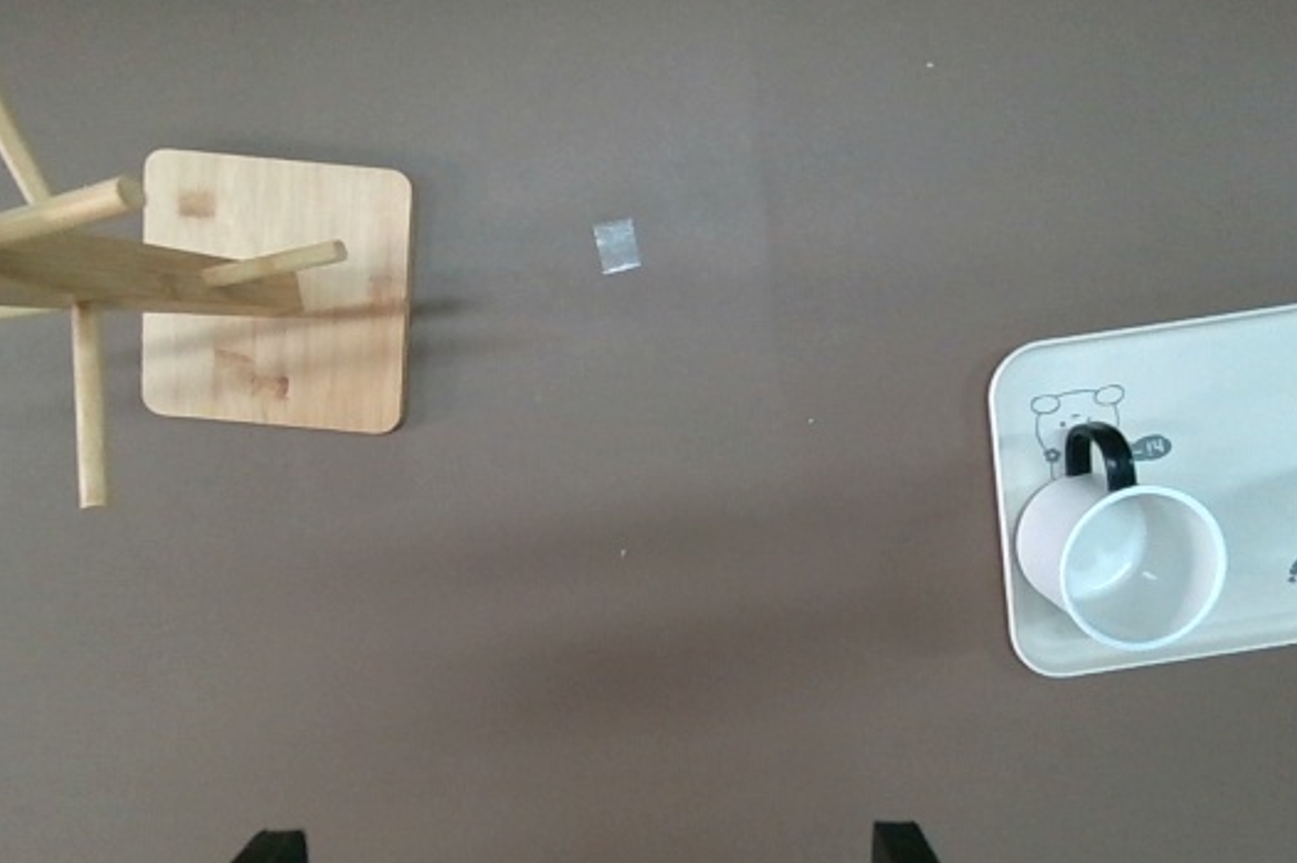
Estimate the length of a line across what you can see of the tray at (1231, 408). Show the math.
Actual size ≈ 21.9 cm
Edges: (1202, 320), (1251, 649)
Size in pixels = sqrt((1251 - 1202)^2 + (649 - 320)^2) = 333 px
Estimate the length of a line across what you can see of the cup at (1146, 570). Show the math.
Actual size ≈ 11.2 cm
Edges: (1048, 486), (1201, 618)
Size in pixels = sqrt((1201 - 1048)^2 + (618 - 486)^2) = 202 px
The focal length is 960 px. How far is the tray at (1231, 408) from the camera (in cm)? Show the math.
Distance from the camera = focal length * actual size / size in pixels = 960 * 21.9 / 333 = 63.1 cm
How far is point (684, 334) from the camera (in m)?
0.594
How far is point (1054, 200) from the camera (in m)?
0.582
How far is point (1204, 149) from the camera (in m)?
0.578
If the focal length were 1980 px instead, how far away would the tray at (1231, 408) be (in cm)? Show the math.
Distance from the camera = focal length * actual size / size in pixels = 1980 * 21.9 / 333 = 130.2 cm
